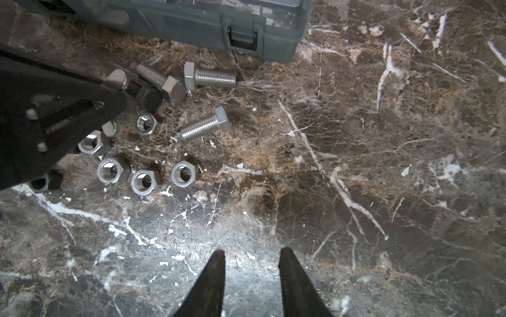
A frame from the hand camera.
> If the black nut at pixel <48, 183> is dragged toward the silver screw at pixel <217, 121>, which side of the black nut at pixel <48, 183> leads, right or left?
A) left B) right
B)
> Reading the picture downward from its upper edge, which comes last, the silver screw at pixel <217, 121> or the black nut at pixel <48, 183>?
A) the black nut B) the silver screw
A)
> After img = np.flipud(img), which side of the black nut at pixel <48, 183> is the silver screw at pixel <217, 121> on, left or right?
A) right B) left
A)
